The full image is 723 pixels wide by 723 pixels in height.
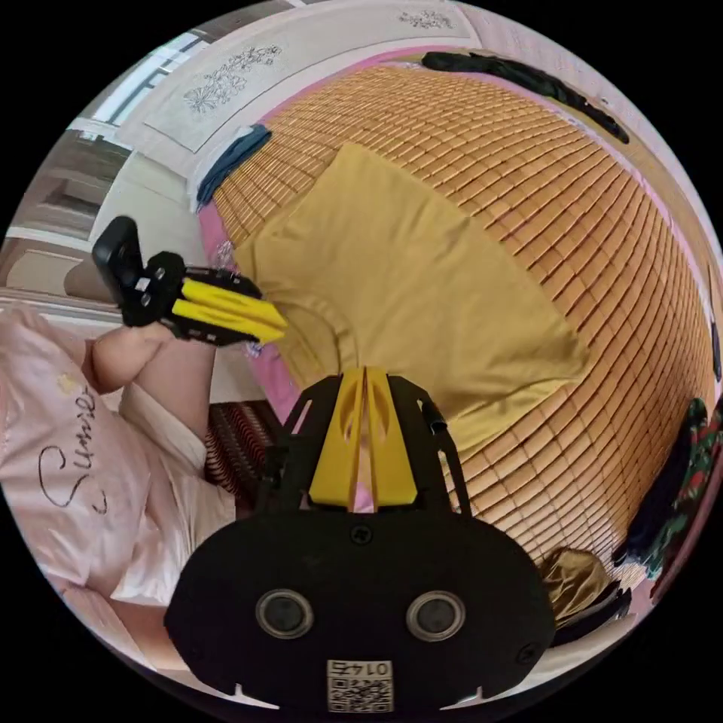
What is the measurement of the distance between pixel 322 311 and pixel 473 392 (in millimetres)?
219

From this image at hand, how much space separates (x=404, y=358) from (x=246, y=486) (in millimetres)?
455

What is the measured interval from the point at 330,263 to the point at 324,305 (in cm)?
6.5

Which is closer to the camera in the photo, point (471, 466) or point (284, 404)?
point (471, 466)

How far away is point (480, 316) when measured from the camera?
0.223 metres

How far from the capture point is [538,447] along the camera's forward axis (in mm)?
198

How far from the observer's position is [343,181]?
286 mm

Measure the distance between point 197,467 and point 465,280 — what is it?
0.605m

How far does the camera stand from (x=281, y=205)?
1.079 ft

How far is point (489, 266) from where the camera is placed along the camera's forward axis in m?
0.220

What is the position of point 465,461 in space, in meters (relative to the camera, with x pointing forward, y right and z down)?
(0.228, 0.124, 0.112)

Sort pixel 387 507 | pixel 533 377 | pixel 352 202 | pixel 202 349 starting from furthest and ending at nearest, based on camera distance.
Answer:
1. pixel 202 349
2. pixel 352 202
3. pixel 533 377
4. pixel 387 507

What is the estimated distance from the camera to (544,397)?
19.6 centimetres

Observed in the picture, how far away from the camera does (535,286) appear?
0.665 ft

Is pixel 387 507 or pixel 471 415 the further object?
pixel 471 415

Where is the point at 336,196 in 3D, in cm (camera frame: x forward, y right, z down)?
(28.8, -4.6, -29.4)

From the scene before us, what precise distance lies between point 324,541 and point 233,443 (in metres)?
0.563

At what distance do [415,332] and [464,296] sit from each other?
7.5 cm

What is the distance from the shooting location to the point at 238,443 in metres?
0.480

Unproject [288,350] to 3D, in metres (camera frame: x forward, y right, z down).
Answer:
(0.299, -0.109, -0.028)

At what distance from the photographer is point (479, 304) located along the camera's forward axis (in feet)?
0.734

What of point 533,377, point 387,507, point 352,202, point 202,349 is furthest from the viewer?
point 202,349

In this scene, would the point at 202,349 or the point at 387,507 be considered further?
the point at 202,349
